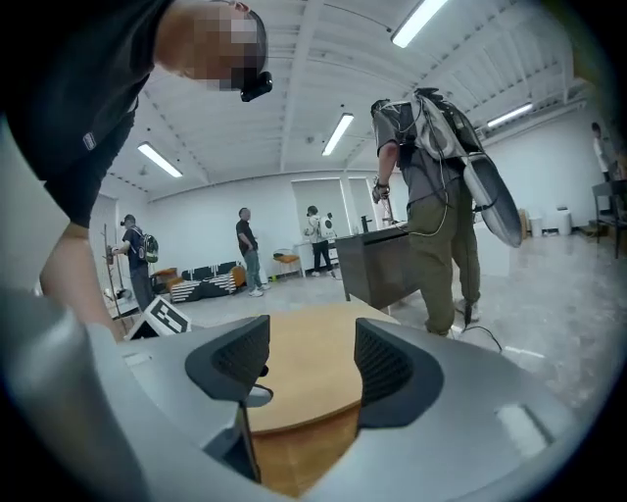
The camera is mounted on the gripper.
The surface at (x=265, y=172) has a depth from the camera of 3.43 m.
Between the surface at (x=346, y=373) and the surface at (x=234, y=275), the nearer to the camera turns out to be the surface at (x=346, y=373).
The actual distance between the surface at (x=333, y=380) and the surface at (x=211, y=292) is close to 3.24 m.
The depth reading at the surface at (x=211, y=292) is 2.63 m.
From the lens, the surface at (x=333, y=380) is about 0.26 m away.
